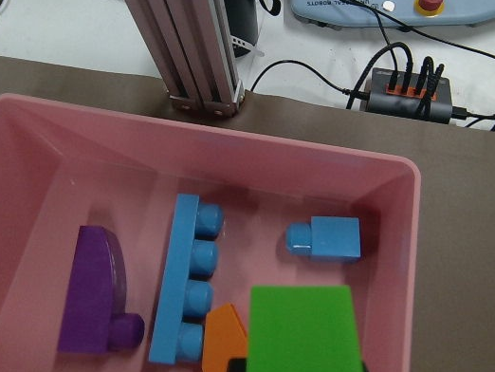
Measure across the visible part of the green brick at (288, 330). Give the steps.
Real size ≈ 3.1 cm
Edge pixels: (249, 330), (356, 330)
Apparent size = 356 − 249 = 107 px
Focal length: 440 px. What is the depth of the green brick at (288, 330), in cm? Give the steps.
Depth = focal length × real size ÷ apparent size = 440 × 3.1 ÷ 107 = 12.7 cm
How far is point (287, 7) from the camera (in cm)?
61.8
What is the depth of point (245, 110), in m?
0.433
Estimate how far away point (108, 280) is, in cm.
34.6
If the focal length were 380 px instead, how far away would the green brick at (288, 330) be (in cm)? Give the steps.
Depth = focal length × real size ÷ apparent size = 380 × 3.1 ÷ 107 = 11.0 cm
